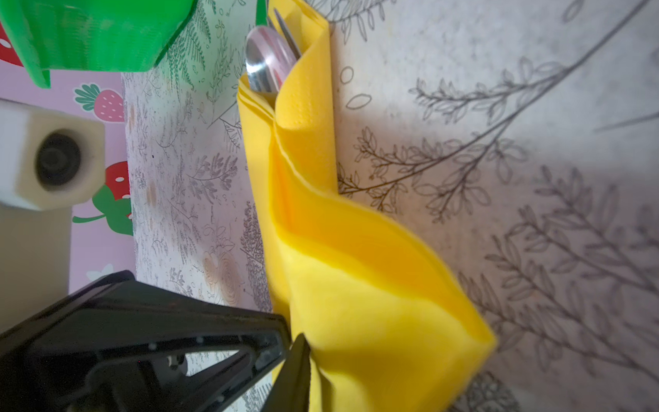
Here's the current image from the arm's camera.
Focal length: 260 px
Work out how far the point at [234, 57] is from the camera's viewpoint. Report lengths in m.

0.16 m

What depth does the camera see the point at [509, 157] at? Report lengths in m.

0.06 m

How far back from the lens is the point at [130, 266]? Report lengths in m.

0.61 m

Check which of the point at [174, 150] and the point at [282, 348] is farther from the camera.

The point at [174, 150]

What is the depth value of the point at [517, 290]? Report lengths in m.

0.06 m

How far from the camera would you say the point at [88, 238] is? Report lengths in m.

0.56 m

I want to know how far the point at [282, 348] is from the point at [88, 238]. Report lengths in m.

0.67 m

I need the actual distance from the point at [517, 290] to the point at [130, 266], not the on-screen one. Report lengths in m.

0.75 m

